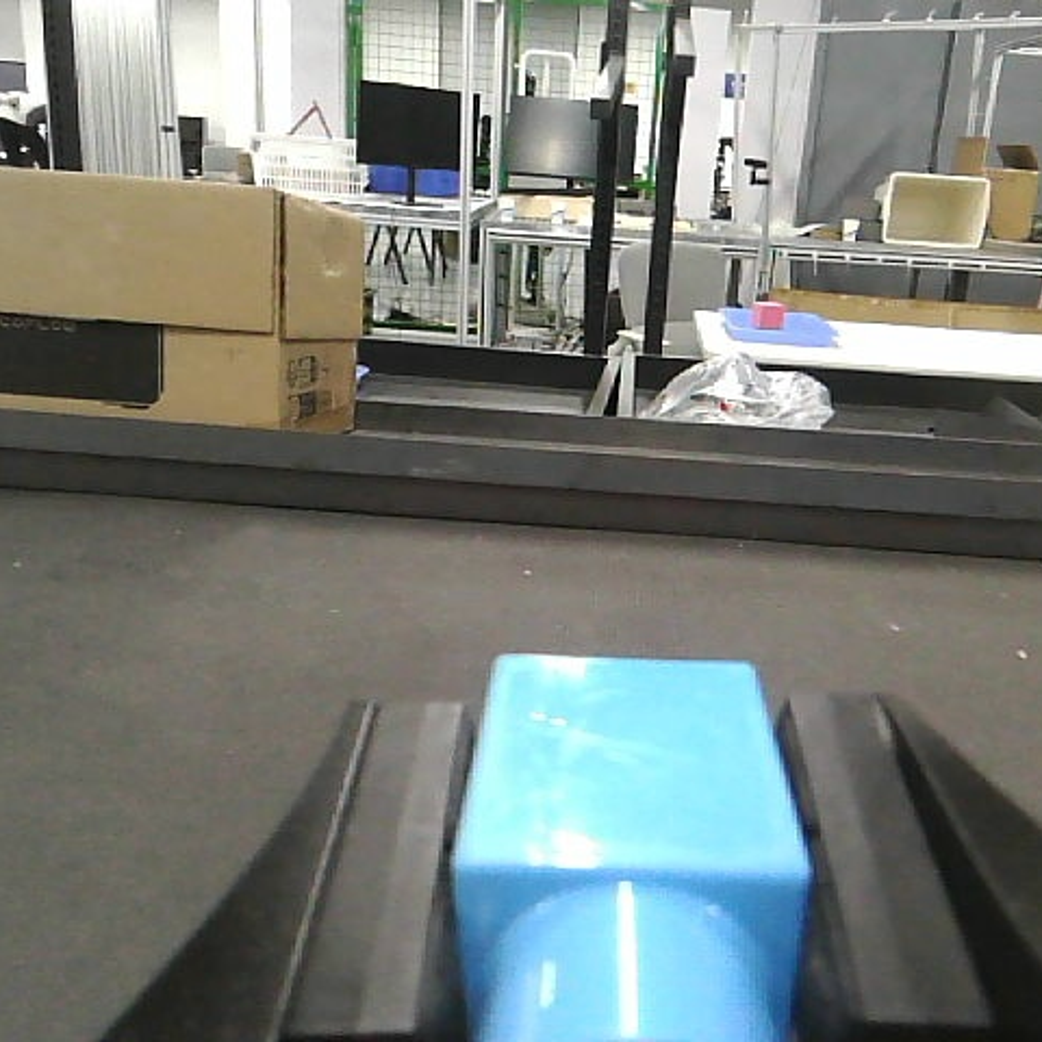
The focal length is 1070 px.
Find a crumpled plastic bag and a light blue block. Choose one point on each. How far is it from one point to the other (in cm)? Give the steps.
Crumpled plastic bag: pixel (734, 391), depth ~ 171.4 cm
Light blue block: pixel (626, 806), depth ~ 8.9 cm
Gap in the image plane ~ 25.6 cm
Depth gap = 171.4 - 8.9 = 162.5 cm
Total distance = sqrt(gap in the image plane**2 + depth gap**2) = sqrt(25.6**2 + 162.5**2) = 164.5 cm
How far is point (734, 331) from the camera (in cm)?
228.4
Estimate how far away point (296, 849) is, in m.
0.09
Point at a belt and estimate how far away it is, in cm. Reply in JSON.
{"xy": [189, 630], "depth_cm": 77.4}
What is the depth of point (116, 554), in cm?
88.9
